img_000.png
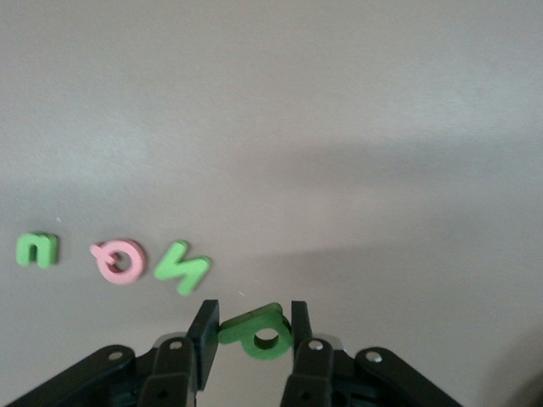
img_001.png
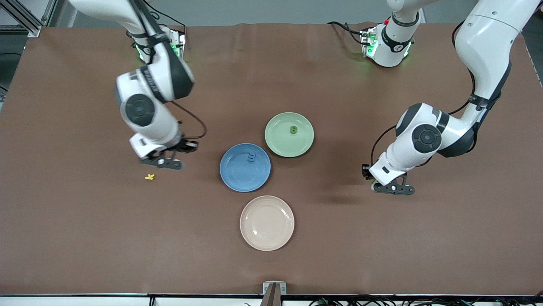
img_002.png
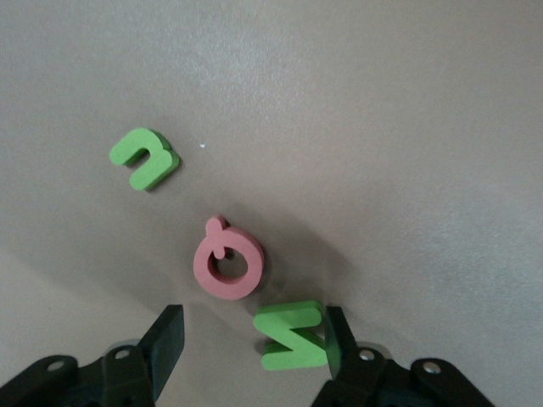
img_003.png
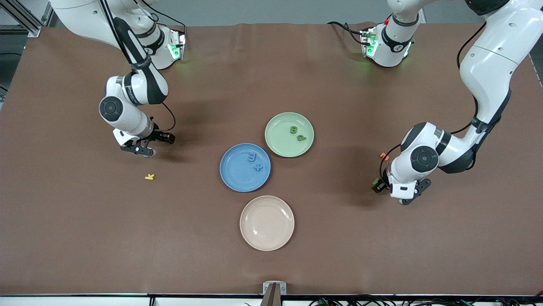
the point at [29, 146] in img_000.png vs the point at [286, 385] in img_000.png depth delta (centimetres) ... 14
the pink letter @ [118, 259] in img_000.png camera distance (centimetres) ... 24
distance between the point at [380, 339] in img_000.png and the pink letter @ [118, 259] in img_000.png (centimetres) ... 21
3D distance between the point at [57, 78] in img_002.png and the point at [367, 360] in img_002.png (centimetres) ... 18
